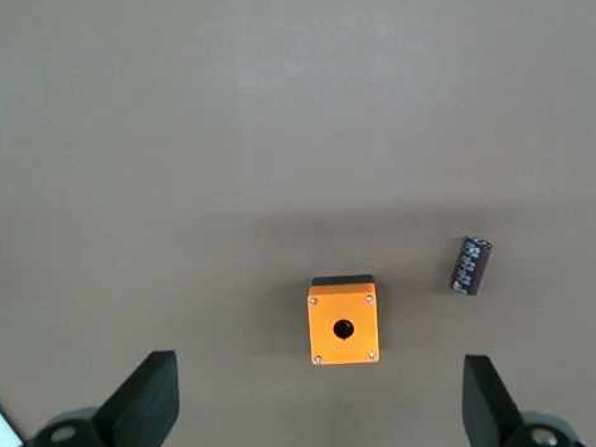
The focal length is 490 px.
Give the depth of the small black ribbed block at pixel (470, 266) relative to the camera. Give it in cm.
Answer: 54.0 cm
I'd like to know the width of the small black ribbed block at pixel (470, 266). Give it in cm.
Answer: 3.3 cm
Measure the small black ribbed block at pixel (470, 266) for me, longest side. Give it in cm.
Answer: 6.2 cm
